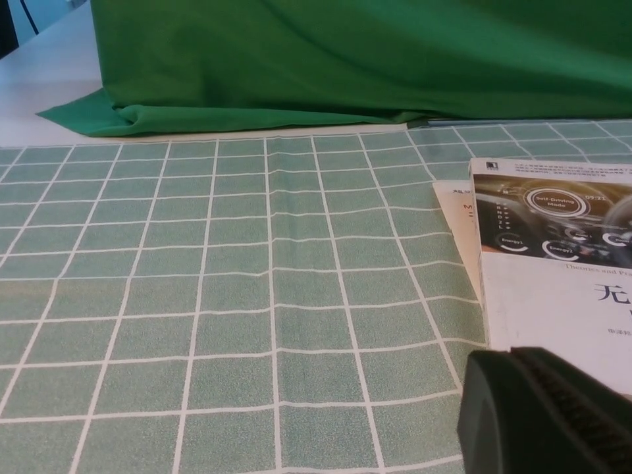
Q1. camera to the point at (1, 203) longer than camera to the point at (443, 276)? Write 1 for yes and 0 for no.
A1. 1

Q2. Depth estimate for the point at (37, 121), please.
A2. 55.9 cm

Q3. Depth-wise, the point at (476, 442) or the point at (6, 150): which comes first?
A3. The point at (476, 442)

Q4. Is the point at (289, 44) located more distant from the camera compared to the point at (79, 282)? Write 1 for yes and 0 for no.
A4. 1

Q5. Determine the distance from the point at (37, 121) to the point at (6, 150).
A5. 6.1 cm

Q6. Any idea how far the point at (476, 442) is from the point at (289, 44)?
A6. 46.9 cm

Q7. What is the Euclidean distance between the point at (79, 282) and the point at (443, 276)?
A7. 22.3 cm

